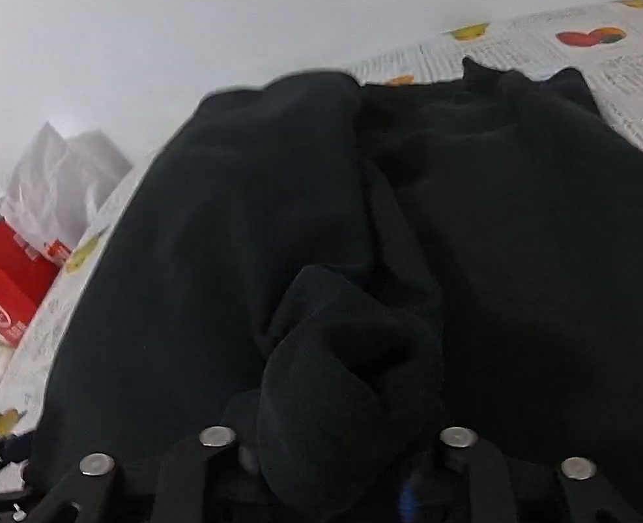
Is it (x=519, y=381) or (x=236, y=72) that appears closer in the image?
(x=519, y=381)

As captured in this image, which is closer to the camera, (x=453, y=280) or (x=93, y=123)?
(x=453, y=280)

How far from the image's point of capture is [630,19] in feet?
0.97

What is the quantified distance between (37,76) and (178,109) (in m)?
0.31

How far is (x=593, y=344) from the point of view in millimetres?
119

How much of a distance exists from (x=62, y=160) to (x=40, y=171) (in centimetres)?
4.5

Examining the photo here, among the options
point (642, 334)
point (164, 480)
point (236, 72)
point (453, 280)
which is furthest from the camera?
point (236, 72)

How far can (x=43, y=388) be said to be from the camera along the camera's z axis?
30.2 centimetres

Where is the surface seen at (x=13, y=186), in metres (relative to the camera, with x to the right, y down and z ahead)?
(-0.542, -0.131, 0.547)

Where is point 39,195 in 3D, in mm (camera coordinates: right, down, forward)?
(-495, -114, 574)

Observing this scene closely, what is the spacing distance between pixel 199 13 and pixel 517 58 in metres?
0.42

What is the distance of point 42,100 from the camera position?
0.58 metres

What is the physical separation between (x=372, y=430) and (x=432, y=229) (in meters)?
0.13

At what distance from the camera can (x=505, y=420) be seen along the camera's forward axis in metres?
0.12

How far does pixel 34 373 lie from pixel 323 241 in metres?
0.36

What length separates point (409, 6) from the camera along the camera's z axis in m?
0.44

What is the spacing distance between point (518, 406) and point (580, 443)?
0.03 metres

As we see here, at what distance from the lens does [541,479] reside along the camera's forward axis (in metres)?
0.07

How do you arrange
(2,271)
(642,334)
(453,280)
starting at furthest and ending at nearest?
1. (2,271)
2. (453,280)
3. (642,334)

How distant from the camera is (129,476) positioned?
71 millimetres

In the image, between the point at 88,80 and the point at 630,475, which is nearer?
the point at 630,475

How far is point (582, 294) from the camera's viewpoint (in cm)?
13.3

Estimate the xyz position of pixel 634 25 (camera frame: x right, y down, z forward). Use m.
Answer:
(0.339, -0.260, 0.282)
